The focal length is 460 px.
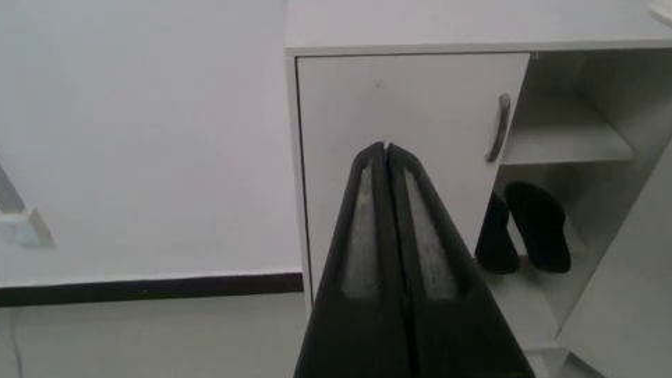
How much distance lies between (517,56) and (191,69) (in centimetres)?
49.7

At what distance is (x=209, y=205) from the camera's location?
913mm

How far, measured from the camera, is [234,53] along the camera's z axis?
705 millimetres

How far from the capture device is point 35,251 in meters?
0.972

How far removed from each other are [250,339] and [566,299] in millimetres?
658

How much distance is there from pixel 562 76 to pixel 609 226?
0.875 ft

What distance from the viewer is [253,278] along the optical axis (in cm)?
105.6

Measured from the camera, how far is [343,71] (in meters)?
0.434

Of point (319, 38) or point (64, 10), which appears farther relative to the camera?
point (64, 10)

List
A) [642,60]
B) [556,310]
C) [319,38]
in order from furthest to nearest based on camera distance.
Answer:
[556,310]
[642,60]
[319,38]

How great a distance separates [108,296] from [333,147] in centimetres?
82.9

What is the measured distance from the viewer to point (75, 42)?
683 mm

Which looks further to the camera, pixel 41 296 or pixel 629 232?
pixel 41 296

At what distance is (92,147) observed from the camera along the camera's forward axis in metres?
0.807

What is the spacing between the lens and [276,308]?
1.068 meters

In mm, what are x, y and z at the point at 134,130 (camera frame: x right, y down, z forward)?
(-347, -101, 788)

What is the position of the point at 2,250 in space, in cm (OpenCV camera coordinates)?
(-69.9, 12.8, 96.5)

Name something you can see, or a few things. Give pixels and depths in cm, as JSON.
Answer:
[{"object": "black slippers", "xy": [527, 230], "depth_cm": 79.8}, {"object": "shelf", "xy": [559, 147], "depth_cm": 64.5}]
